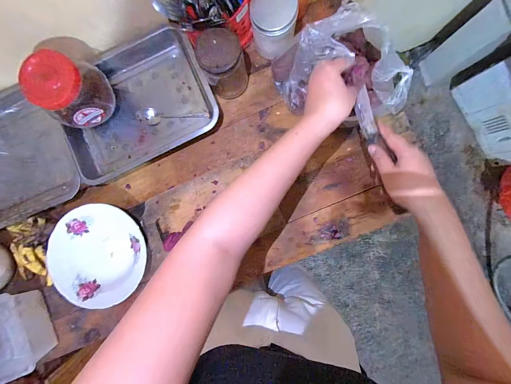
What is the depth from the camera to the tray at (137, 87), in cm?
53.1
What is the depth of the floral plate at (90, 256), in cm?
52.1
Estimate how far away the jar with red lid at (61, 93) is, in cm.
48.2
